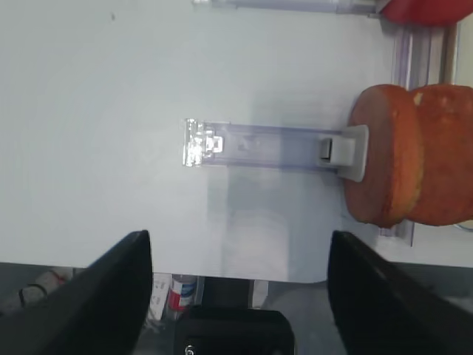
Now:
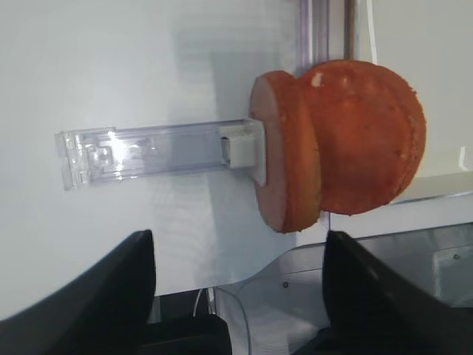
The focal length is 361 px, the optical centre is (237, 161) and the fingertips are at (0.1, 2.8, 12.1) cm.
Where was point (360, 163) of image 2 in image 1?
[454, 173]
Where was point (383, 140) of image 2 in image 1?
out of view
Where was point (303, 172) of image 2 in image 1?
[409, 161]
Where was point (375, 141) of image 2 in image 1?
[471, 155]
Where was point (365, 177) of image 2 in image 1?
[458, 189]
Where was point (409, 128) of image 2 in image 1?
out of view
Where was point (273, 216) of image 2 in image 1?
[366, 207]
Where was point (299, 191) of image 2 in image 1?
[403, 177]
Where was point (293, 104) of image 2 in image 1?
[403, 104]
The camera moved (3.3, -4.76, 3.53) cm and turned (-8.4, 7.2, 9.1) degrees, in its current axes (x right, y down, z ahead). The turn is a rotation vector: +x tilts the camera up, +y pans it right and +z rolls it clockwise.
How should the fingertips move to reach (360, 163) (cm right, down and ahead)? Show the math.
In image 1: (454, 173)
Lens distortion: small
With the camera's turn undone = (454, 173) rotated by (8.4, -7.2, -9.1) degrees = (394, 92)
Parallax in y = 92 - 163 = -71 px
Pixels from centre = 92 - 161 = -69 px
Depth = (focal length * move down - pixels from centre * move ahead) / parallax = (361 * (-4.76) - (-69) * 3.53) / (-71) = (-1718.36 - (-243.57)) / (-71) = -1474.79 / (-71) = 20.8 cm
Right of the camera = (x - centre x) * depth / focal length = (360 - 237) * 20.8 / 361 = 7.1 cm
Down from the camera = (y - centre y) * depth / focal length = (163 - 161) * 20.8 / 361 = 0.1 cm
Offset = (right, down, depth) - fingertips = (7.1, 0.1, 20.8) - (0.1, 2.8, 12.1) = (7.0, -2.7, 8.7) cm
Between the fingers? no
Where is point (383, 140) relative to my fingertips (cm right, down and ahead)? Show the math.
In image 1: out of view, so can't triangulate
Depth: about 19.9 cm
Right of the camera = (x - centre x) * depth / focal length = (383 - 237) * 19.9 / 361 = 8.0 cm
Down from the camera = (y - centre y) * depth / focal length = (140 - 161) * 19.9 / 361 = -1.2 cm
Offset = (right, down, depth) - fingertips = (8.0, -1.2, 19.9) - (0.1, 2.8, 12.1) = (7.9, -4.0, 7.8) cm
Between the fingers? no
